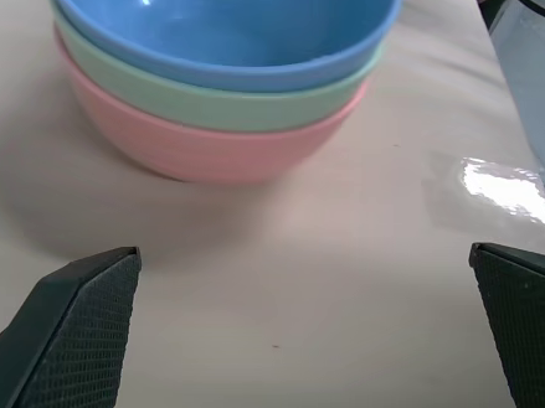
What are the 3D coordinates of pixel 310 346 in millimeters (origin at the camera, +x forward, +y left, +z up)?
(189, -15, -56)

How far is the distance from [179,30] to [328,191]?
0.385 ft

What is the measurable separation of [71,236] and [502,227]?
0.209 metres

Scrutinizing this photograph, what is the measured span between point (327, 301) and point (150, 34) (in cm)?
16.2

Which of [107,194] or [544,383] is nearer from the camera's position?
[544,383]

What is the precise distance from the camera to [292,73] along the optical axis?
16.2cm

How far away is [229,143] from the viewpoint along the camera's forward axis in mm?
180

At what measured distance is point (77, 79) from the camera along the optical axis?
0.181 meters

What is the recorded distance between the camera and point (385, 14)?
19.6cm

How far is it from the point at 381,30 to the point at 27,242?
0.160 metres

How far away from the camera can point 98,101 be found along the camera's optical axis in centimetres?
18.0

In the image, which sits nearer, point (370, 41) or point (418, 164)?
point (370, 41)

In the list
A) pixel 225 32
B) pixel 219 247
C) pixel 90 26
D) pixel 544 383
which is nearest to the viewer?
pixel 544 383

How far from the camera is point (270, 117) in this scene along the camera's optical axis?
17.4 centimetres

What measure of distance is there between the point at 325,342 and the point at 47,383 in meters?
0.144

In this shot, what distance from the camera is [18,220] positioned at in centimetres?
20.0

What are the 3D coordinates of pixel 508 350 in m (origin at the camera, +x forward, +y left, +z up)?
(0.087, -0.042, -0.026)

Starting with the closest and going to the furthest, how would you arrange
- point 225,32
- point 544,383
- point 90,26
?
point 544,383, point 90,26, point 225,32

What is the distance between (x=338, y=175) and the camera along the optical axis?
25.5 cm

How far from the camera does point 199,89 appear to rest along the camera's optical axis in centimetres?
16.2

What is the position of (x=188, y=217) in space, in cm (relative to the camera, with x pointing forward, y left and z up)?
(21.7, 3.7, -0.6)

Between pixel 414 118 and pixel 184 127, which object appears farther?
pixel 414 118
